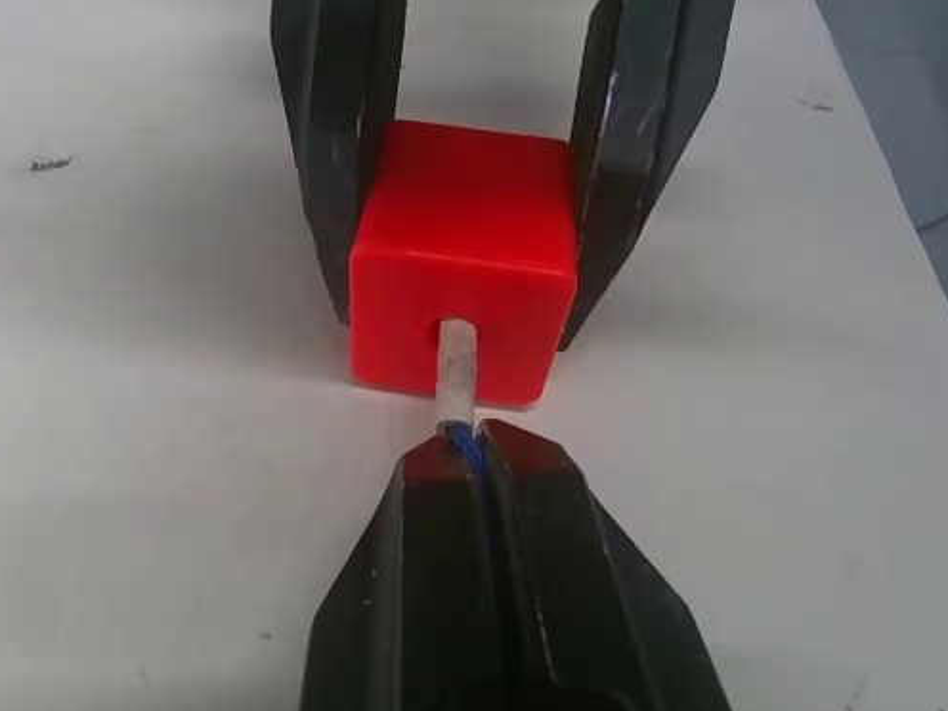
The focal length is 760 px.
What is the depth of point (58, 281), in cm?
12.2
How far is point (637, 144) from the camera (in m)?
0.096
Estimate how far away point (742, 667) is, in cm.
9.4
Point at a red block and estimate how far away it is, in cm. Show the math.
Pixel: (467, 230)
Edges: (355, 248), (574, 278)
Span in pixels = √((574 - 355)² + (278 - 248)²) = 221 px
Real span ≈ 2.8 cm
Depth = focal length × real span / span in pixels = 760 × 2.8 / 221 = 9.6 cm
